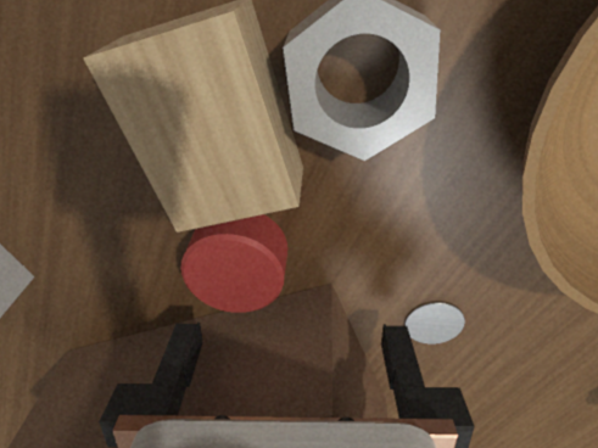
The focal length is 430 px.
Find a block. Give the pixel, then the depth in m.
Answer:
(204, 116), 0.116 m

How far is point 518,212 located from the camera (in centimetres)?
15.6

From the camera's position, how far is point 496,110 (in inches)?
5.35

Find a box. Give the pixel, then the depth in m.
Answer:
[230, 378], 0.160 m

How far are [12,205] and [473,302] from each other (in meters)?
0.188

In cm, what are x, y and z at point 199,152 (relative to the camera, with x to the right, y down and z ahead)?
(-2.8, -2.0, 12.2)

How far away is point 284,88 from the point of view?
0.136 m

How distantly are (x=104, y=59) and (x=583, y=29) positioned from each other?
0.110 m

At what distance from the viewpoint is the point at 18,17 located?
0.424ft

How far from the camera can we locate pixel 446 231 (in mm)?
163

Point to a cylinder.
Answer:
(236, 263)

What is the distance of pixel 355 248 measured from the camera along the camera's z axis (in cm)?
17.0

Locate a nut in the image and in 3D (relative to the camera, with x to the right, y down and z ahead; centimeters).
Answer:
[383, 111], at (2.4, -3.2, 12.5)

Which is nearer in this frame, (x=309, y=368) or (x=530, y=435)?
(x=309, y=368)

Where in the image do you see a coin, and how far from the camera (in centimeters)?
[435, 322], 18.7 centimeters

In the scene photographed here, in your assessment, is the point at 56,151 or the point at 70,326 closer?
the point at 56,151

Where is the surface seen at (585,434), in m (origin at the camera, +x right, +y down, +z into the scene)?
(0.154, 0.113, 0.231)

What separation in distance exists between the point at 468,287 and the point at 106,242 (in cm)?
14.8

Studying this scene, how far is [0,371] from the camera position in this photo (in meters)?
0.230

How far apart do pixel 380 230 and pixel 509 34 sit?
0.248 ft

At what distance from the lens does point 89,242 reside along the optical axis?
6.94 inches
